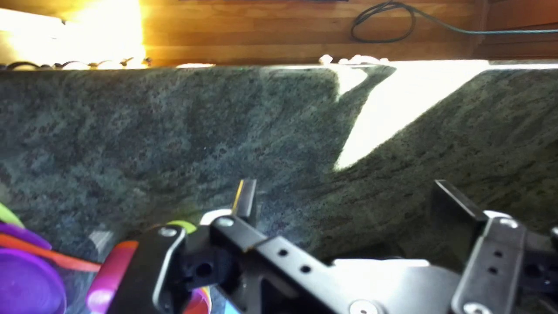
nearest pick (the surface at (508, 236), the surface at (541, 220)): The surface at (508, 236)
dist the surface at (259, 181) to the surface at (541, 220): 506 millimeters
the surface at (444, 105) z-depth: 499 millimeters
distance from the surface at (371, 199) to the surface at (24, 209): 570 millimeters
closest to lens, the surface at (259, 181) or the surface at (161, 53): The surface at (259, 181)
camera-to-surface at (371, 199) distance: 543 millimeters
